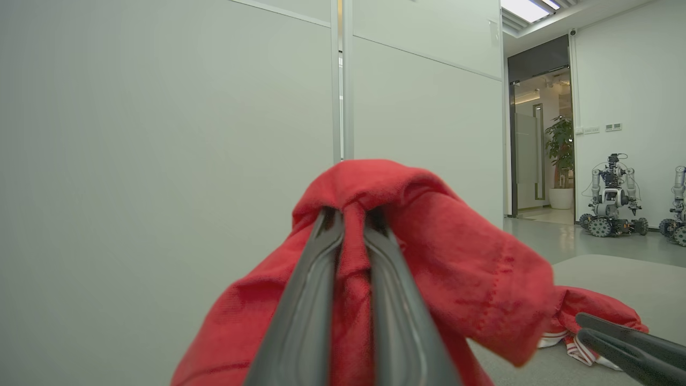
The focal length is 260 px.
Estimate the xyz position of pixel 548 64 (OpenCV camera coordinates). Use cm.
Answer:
(298.6, -177.6, 368.4)

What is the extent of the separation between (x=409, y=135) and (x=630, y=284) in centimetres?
85.9

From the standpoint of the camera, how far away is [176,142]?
0.683 metres

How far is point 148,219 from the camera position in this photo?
65.6 centimetres

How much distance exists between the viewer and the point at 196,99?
2.316 ft

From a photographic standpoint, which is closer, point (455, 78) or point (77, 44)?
point (77, 44)

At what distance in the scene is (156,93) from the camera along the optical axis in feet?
2.151

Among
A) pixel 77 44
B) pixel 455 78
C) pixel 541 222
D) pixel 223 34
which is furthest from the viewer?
pixel 541 222

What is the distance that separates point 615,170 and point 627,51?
144.0 centimetres

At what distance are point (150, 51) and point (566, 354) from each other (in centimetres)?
112.8

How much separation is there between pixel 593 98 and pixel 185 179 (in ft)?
15.074

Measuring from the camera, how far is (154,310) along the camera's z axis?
2.176ft

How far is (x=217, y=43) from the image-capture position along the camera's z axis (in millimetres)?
728

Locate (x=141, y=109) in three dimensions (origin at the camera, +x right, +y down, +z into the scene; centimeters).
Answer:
(-50.3, -19.2, 64.0)

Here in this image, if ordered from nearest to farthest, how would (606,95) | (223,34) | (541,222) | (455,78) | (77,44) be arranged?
(77,44), (223,34), (455,78), (606,95), (541,222)

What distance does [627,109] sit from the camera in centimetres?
296.2

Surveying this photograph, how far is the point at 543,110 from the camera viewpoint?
4532 millimetres

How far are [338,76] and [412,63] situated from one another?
366 mm

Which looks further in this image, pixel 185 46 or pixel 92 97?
pixel 185 46

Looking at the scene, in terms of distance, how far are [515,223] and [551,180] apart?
1622mm

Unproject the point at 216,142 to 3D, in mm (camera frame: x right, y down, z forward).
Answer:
(-355, -122, 734)

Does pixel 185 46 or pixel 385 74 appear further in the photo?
pixel 385 74

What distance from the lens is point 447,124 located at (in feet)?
3.935
